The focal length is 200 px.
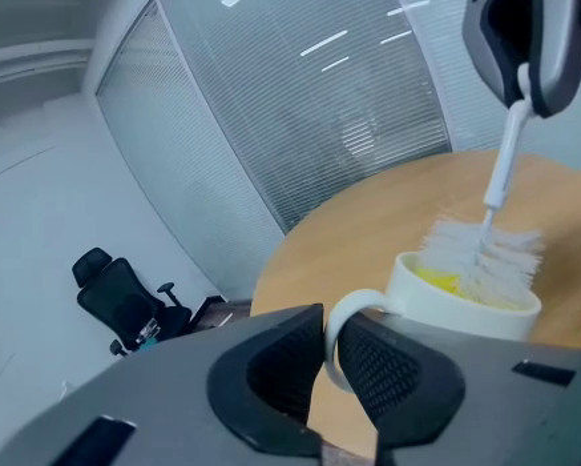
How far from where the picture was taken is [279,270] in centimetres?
62.5

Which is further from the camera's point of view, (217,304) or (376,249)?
(217,304)

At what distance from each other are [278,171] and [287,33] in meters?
0.702

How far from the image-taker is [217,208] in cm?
138.7

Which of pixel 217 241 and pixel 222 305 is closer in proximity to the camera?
pixel 217 241

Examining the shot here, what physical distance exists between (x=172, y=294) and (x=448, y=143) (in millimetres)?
2061

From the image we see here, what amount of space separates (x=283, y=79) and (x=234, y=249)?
121.0cm

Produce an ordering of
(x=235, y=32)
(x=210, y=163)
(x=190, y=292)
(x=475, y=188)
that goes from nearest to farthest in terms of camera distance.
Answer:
(x=475, y=188), (x=235, y=32), (x=210, y=163), (x=190, y=292)

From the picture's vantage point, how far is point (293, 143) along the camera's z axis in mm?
978

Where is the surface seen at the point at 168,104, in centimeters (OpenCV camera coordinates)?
(-81.2, -78.0, 106.2)

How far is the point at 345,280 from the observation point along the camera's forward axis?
0.441 metres

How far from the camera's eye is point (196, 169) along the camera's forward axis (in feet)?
4.155

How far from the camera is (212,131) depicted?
1070 millimetres

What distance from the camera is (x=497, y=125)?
1.748 feet

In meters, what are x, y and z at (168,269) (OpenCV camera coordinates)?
(-1.171, 0.363, 1.839)

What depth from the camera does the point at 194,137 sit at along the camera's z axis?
3.720 ft

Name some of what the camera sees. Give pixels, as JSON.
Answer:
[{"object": "cup", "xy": [467, 294]}]

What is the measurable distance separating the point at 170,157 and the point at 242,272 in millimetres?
1036
